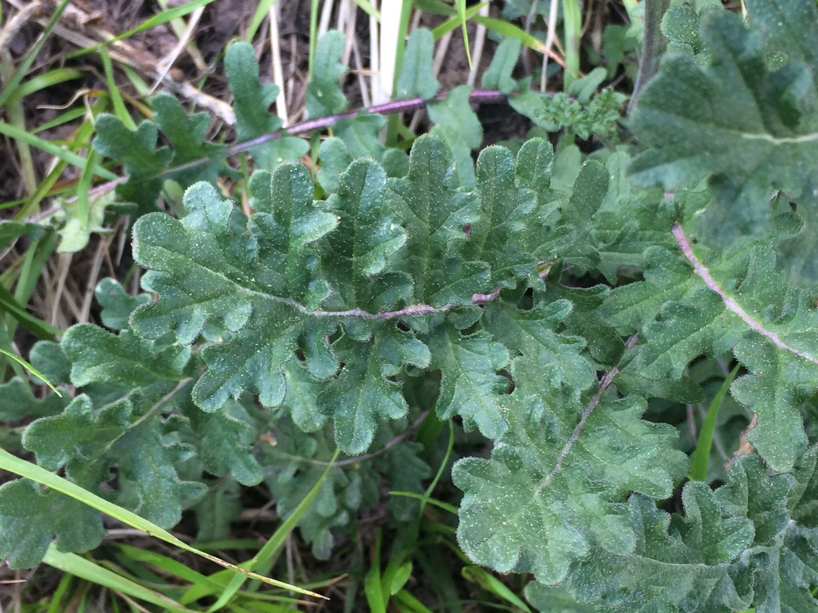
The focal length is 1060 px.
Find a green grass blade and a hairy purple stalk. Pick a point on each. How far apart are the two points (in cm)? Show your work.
Green grass blade: at (708, 432), depth: about 25.2 cm
Hairy purple stalk: at (299, 130), depth: about 28.1 cm
Offset in the image plane: about 12.6 cm
Depth offset = 28.1 - 25.2 = 2.9 cm
Distance = sqrt(offset in the image plane^2 + depth offset^2) = sqrt(12.6^2 + 2.9^2) = 12.9 cm
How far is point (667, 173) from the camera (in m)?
0.173
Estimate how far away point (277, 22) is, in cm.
30.9
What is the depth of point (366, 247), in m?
0.210
